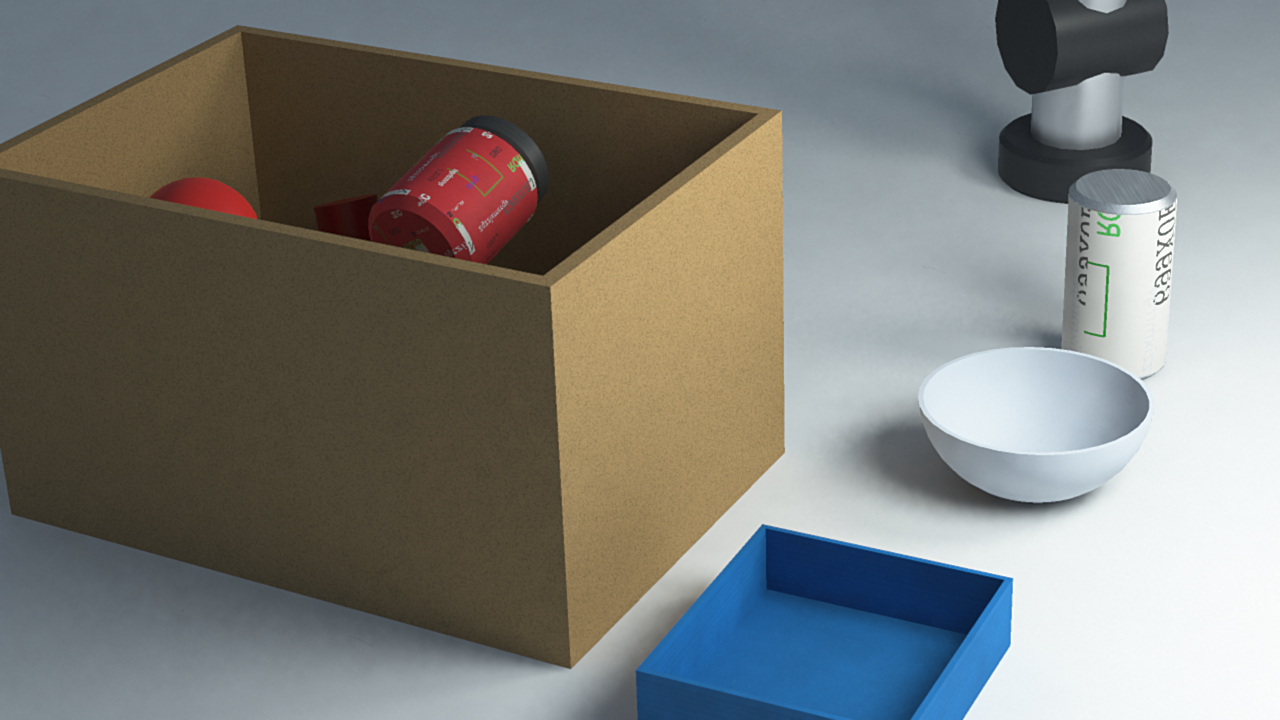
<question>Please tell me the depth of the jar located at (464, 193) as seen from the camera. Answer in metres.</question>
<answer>around 1.39 m</answer>
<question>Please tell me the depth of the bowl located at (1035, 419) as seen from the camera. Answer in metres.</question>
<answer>around 1.50 m</answer>
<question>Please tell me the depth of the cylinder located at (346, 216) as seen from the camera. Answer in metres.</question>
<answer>around 1.46 m</answer>
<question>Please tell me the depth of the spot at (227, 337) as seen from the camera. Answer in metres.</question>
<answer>around 1.32 m</answer>
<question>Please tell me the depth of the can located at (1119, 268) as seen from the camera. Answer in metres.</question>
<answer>around 1.53 m</answer>
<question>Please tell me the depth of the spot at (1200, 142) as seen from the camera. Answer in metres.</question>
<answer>around 1.93 m</answer>
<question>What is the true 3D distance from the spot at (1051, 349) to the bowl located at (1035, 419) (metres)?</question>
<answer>around 0.04 m</answer>
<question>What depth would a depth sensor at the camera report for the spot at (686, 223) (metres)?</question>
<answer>around 1.33 m</answer>
